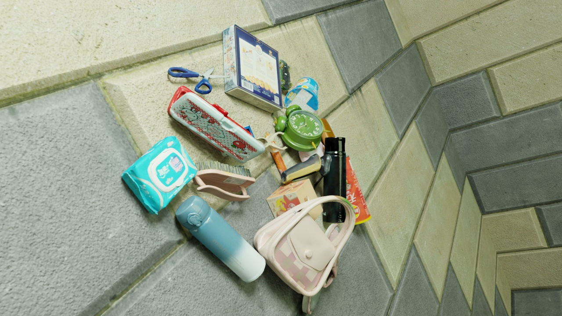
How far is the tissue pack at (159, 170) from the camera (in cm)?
72.9
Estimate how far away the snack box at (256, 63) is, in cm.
105.0
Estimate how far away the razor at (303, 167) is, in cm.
106.6
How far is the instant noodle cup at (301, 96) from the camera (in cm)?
119.1
